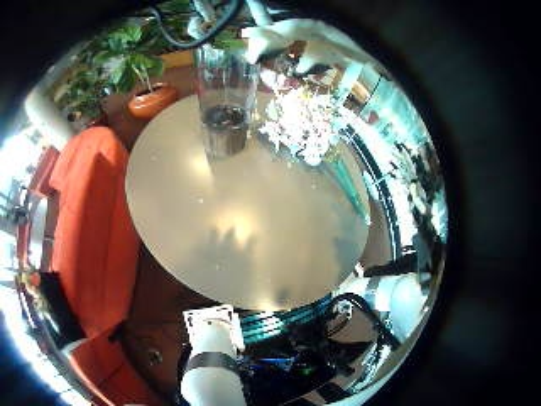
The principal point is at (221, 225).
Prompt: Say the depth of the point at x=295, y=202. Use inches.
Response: 11.3 inches

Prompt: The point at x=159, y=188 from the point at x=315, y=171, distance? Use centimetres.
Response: 44.9 centimetres

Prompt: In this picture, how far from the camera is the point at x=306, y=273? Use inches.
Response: 9.8 inches

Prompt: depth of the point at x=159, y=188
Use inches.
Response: 11.4 inches

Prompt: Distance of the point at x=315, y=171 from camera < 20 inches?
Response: Yes

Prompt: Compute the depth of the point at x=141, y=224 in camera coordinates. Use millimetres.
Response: 267 millimetres

